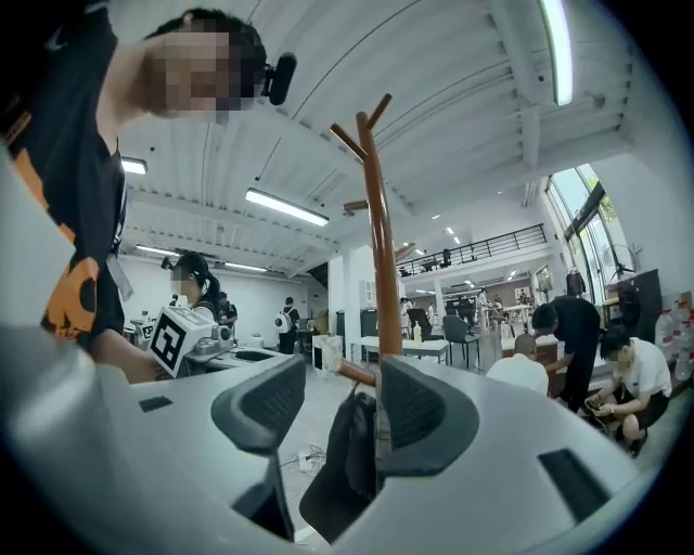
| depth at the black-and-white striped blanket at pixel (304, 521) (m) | black-and-white striped blanket not found |
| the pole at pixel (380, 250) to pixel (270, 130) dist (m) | 1.76 |
